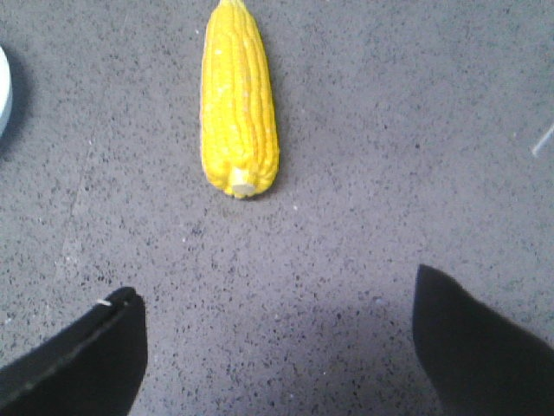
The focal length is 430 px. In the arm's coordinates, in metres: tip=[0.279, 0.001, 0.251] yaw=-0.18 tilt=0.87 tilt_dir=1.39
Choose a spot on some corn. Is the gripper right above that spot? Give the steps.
Corn: at (239, 152)
Where the gripper would land: (288, 380)
Gap right in the image: about -0.025 m
Gap up in the image: about 0.120 m
Image right, in the arm's axes = (cos(yaw), sin(yaw)) = (cos(-0.18), sin(-0.18)) = (0.984, -0.179)
Image up, in the arm's axes = (-sin(yaw), cos(yaw)) = (0.179, 0.984)
Move = gap right * image right + gap up * image up = -0.025 * (0.984, -0.179) + 0.120 * (0.179, 0.984) = (-0.003, 0.123) m
Goal = tip + move = (0.279, 0.001) + (-0.003, 0.123) = (0.276, 0.124) m
Distance to move = sqrt((-0.003)^2 + 0.123^2) = 0.123 m
Lined up (within 0.02 m)? 0.123 >= 0.02, so no
